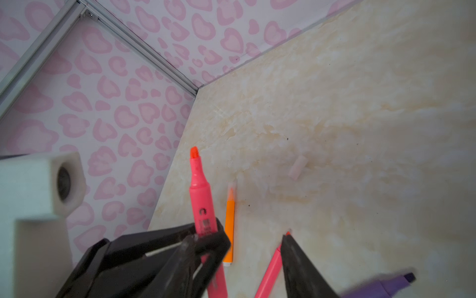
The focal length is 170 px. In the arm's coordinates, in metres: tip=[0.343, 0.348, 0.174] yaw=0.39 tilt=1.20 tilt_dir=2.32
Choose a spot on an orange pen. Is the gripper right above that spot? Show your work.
Orange pen: pixel (229, 226)
Going straight down, the gripper lands at: (327, 256)
Offset right in the picture ≈ -0.148 m
Offset up in the picture ≈ 0.048 m
Picture right, in the arm's axes = (cos(yaw), sin(yaw)) = (cos(0.39), sin(0.39)) = (0.925, 0.380)
Picture up, in the arm's axes = (-sin(yaw), cos(yaw)) = (-0.380, 0.925)
Move = offset right × picture right + offset up × picture up = -0.148 × (0.925, 0.380) + 0.048 × (-0.380, 0.925) = (-0.155, -0.012) m
Goal = tip + move = (0.343, 0.348) + (-0.155, -0.012) = (0.188, 0.336) m
Distance to move = √((-0.155)² + (-0.012)²) = 0.155 m
Lined up (within 0.02 m)? 0.155 ≥ 0.02, so no
